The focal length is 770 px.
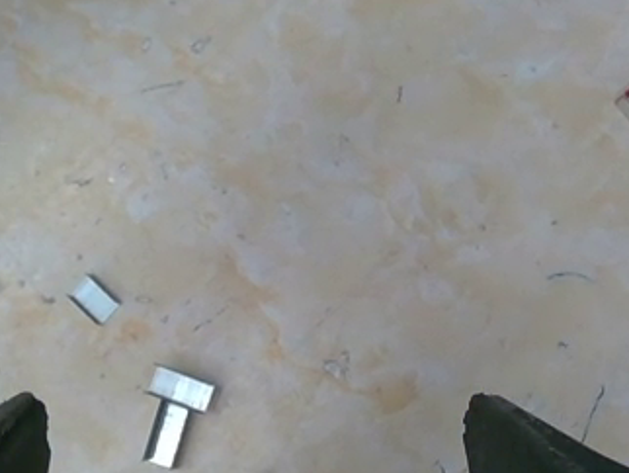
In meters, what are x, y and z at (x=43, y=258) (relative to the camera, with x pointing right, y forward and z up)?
(-0.118, 0.330, -0.010)

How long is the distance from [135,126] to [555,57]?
0.595 feet

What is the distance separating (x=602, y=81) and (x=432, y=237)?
96 mm

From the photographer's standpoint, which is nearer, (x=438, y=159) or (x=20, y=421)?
(x=20, y=421)

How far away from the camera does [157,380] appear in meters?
0.305

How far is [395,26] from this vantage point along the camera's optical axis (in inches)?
13.40

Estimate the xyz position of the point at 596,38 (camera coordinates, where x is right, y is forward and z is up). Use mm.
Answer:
(117, 332, 82)

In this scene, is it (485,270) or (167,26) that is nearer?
(485,270)

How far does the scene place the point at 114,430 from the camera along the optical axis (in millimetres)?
311

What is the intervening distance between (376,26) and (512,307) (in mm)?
134

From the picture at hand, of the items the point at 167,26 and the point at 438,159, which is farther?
the point at 167,26

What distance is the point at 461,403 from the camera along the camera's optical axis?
30.2 centimetres

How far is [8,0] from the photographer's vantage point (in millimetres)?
360

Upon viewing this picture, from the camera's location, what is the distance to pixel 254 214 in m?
0.327

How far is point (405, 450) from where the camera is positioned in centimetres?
29.9

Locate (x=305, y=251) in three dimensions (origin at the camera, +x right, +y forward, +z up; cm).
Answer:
(-0.4, 32.1, -0.7)

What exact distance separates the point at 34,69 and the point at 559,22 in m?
0.232

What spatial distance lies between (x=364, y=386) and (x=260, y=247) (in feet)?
0.236

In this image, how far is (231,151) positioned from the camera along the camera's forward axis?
1.095 ft

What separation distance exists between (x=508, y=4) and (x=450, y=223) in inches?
3.88

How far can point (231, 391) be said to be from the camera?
310 mm

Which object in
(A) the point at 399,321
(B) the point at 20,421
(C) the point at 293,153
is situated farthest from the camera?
(C) the point at 293,153

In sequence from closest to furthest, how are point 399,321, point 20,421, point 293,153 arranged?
1. point 20,421
2. point 399,321
3. point 293,153
